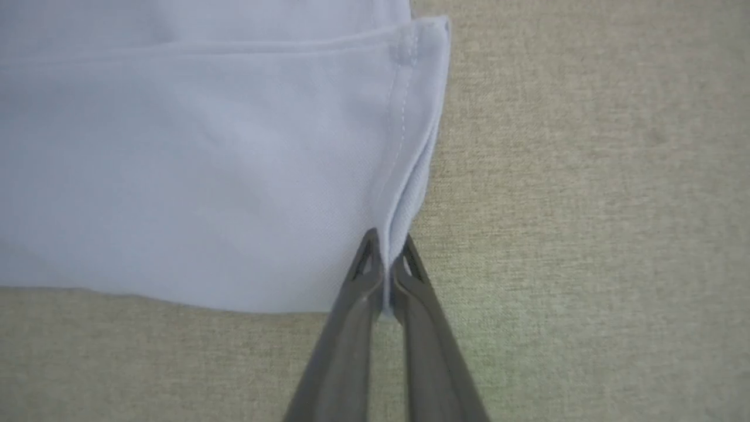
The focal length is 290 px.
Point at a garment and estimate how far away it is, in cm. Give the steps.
Location: (212, 154)
Endpoints: (221, 33), (228, 309)
Span in the image = √((228 − 221)² + (309 − 33)²) = 276 px
Real span ≈ 11.1 cm
Distance from the camera = focal length × real span / span in the image = 290 × 11.1 / 276 = 11.7 cm
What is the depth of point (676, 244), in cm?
10.8
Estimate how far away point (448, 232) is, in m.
0.11
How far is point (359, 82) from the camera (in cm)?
11.2
